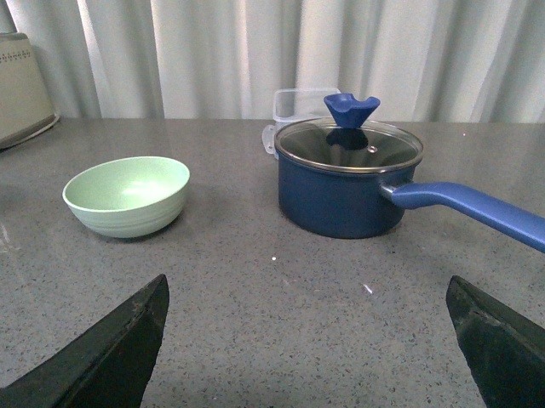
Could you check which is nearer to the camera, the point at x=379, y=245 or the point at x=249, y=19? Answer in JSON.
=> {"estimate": "point at x=379, y=245"}
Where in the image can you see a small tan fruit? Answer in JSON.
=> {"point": null}
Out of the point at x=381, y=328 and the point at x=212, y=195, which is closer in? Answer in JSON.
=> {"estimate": "point at x=381, y=328"}
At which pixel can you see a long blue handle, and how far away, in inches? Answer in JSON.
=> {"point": [471, 210], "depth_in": 10.3}
